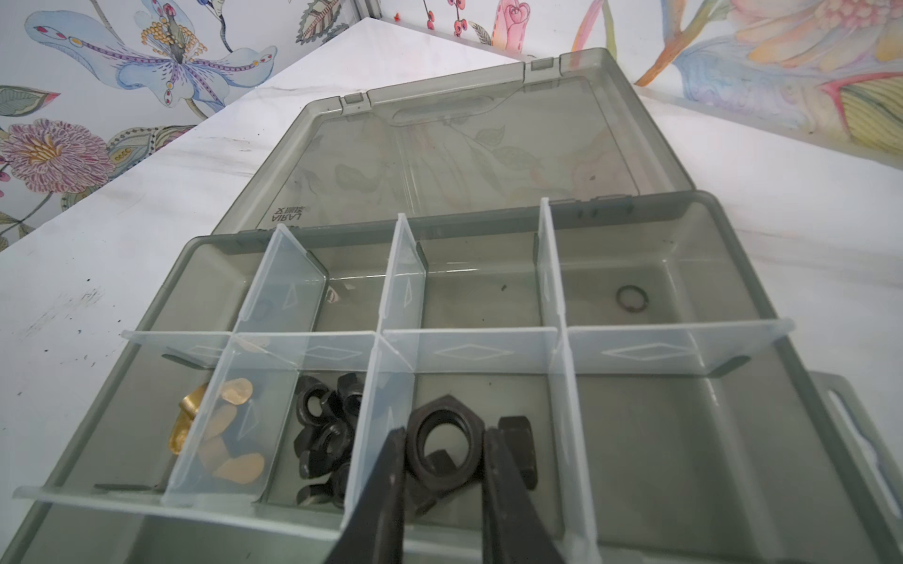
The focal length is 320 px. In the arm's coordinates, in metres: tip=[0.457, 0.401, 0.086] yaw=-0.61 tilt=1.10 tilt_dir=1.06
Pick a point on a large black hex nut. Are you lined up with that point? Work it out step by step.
Large black hex nut: at (442, 405)
Where the gripper would land if lowered straight down: (435, 446)
Offset right in the picture ≈ 0.003 m
Offset up in the picture ≈ 0.010 m
Picture right, in the arm's axes = (cos(yaw), sin(yaw)) = (cos(-0.61), sin(-0.61)) = (0.820, -0.573)
Picture up, in the arm's axes = (-sin(yaw), cos(yaw)) = (0.573, 0.820)
Move = offset right × picture right + offset up × picture up = 0.003 × (0.820, -0.573) + 0.010 × (0.573, 0.820) = (0.008, 0.006) m
New position = tip + move = (0.457, 0.401) + (0.008, 0.006) = (0.465, 0.407) m
Length of the move = √(0.008² + 0.006²) = 0.010 m
Lined up (within 0.02 m)? 0.010 < 0.02, so yes
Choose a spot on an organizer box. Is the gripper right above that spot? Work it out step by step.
Organizer box: at (660, 440)
Where the gripper would land if lowered straight down: (435, 446)
Offset right in the picture ≈ 0.087 m
Offset up in the picture ≈ 0.007 m
Picture right, in the arm's axes = (cos(yaw), sin(yaw)) = (cos(-0.61), sin(-0.61)) = (0.820, -0.573)
Picture up, in the arm's axes = (-sin(yaw), cos(yaw)) = (0.573, 0.820)
Move = offset right × picture right + offset up × picture up = 0.087 × (0.820, -0.573) + 0.007 × (0.573, 0.820) = (0.075, -0.044) m
New position = tip + move = (0.457, 0.401) + (0.075, -0.044) = (0.532, 0.357) m
Length of the move = √(0.075² + (-0.044)²) = 0.087 m
Lined up (within 0.02 m)? 0.087 ≥ 0.02, so no
